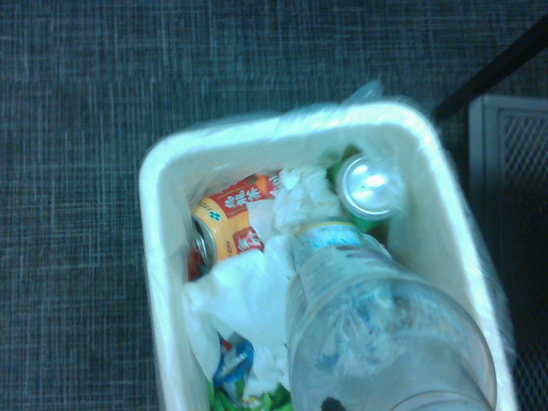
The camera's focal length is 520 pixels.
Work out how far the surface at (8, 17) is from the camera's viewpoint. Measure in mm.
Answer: 363
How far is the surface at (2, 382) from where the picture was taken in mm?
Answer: 331
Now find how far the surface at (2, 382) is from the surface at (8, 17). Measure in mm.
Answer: 245
